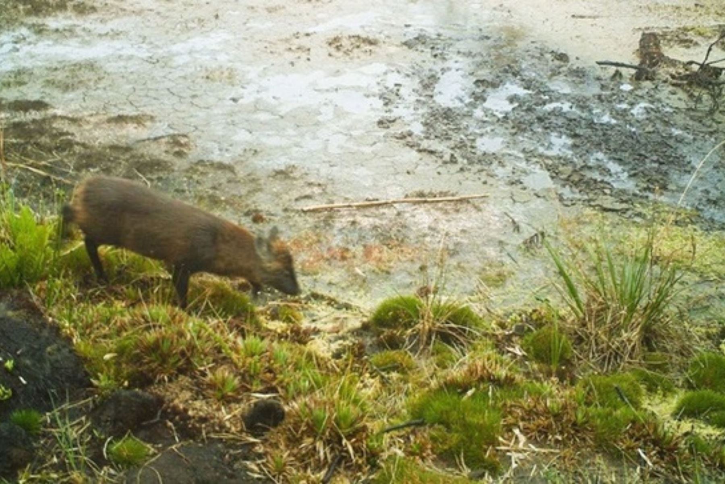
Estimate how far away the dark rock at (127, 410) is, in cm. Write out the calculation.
Edge pixels: (95, 426), (157, 395)
Real span ≈ 27.0 cm
Apparent span = sqrt((157 - 95)^2 + (426 - 395)^2) = 69 px
Focal length ≈ 920 px
Distance = focal length * real span / apparent span = 920 * 27.0 / 69 = 360.0 cm
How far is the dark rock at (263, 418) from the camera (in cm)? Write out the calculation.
Edge pixels: (243, 424), (283, 406)
Real span ≈ 17.2 cm
Apparent span = sqrt((283 - 243)^2 + (424 - 406)^2) = 44 px
Distance = focal length * real span / apparent span = 920 * 17.2 / 44 = 359.6 cm
